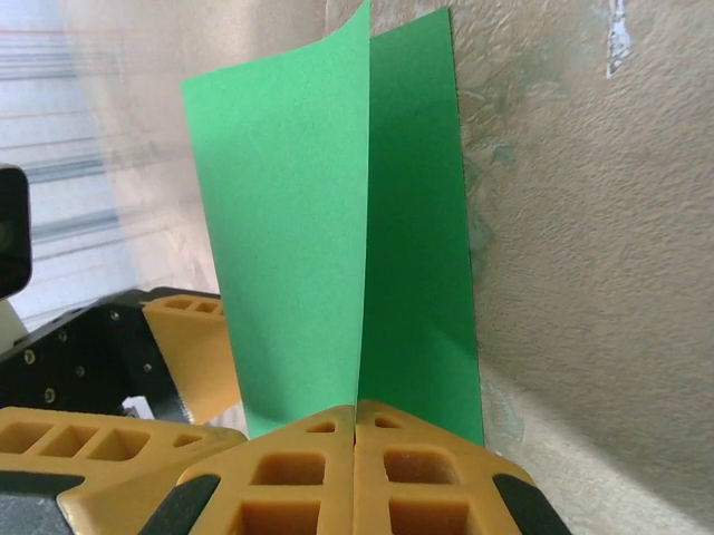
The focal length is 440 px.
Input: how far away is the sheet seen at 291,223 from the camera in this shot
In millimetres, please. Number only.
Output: 112
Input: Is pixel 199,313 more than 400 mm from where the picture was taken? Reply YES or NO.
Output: NO
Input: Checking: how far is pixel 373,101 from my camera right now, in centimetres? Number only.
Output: 10.2
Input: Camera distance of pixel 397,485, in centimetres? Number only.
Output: 6.1
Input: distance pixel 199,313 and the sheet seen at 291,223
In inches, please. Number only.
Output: 3.4
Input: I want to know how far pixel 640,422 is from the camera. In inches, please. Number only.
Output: 2.9
